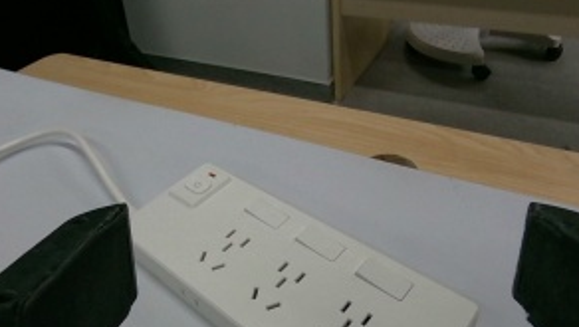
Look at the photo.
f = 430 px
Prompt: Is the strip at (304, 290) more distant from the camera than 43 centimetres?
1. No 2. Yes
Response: 1

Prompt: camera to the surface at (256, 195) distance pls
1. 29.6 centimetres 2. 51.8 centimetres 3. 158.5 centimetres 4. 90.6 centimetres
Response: 1

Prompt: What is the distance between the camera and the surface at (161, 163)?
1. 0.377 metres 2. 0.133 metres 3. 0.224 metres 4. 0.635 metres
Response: 1

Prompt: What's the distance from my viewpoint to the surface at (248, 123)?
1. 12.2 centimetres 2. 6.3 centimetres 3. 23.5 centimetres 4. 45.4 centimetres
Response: 4

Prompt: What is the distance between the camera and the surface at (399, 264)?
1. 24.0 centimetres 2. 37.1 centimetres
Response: 1

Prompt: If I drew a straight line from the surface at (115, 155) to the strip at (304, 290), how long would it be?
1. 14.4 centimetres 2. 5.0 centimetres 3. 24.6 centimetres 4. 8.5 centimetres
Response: 3

